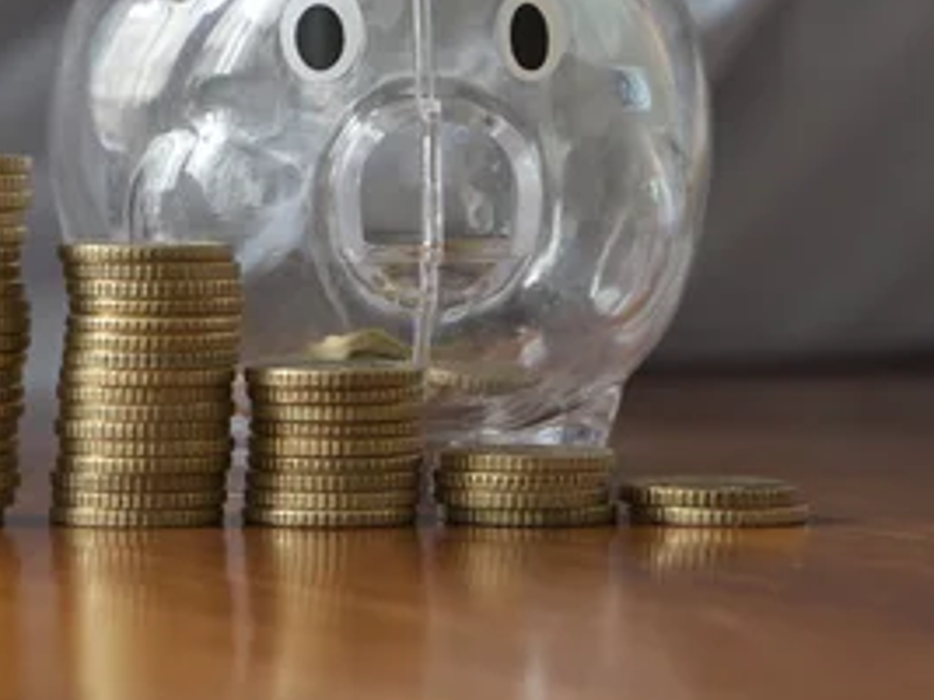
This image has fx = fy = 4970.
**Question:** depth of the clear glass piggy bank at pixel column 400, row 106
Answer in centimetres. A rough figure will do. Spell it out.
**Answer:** seventy centimetres

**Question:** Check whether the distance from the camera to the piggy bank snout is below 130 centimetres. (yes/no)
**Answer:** yes

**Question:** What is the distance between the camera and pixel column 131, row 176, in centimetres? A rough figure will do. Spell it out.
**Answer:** seventy-three centimetres

